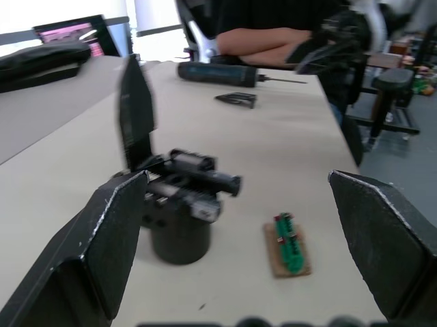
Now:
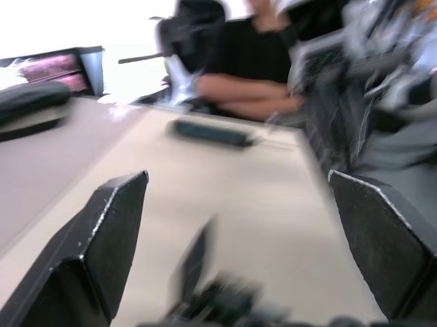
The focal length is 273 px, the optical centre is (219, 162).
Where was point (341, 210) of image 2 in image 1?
on the gripper
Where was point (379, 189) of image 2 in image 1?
on the gripper
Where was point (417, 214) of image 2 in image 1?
on the gripper
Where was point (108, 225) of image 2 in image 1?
on the gripper
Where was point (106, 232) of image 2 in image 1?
on the gripper
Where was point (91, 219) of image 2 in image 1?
on the gripper
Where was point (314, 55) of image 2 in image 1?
out of view
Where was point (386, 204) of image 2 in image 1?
on the gripper
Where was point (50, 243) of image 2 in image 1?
on the gripper
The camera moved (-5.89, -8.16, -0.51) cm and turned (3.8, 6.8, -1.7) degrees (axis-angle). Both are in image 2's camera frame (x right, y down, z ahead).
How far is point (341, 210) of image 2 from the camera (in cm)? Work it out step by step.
In image 1: it moves with the camera, so can't triangulate
Depth by eye ~ 9.5 cm
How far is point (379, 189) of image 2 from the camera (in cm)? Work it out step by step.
In image 1: it moves with the camera, so can't triangulate
Depth by eye ~ 7.4 cm
